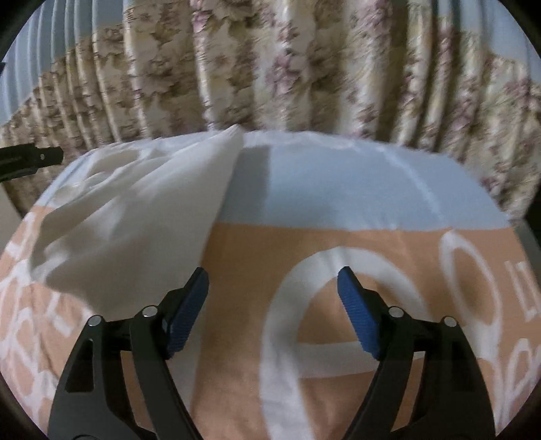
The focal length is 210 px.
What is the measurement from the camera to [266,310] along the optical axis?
0.15 m

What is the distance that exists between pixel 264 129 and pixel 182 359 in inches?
24.72

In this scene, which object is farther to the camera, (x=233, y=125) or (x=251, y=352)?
(x=233, y=125)

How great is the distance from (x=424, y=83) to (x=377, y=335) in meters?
0.61

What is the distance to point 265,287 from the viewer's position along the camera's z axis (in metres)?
0.17

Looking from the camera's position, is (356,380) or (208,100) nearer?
(356,380)

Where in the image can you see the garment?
[135,216]

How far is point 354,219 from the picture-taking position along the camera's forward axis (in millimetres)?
219

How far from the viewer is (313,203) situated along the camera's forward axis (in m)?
0.24

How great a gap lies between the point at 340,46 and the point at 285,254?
0.56 metres

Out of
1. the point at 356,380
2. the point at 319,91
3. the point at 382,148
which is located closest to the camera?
the point at 356,380

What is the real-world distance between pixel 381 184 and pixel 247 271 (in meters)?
0.22

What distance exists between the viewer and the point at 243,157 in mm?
315

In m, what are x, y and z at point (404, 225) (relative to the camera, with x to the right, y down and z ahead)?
(0.158, 0.011, 0.211)

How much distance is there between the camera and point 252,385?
108 millimetres

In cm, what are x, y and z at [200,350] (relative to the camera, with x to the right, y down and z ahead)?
(-5.1, 9.9, 12.4)

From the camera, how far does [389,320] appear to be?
0.217ft

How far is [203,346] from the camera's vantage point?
12.7 cm
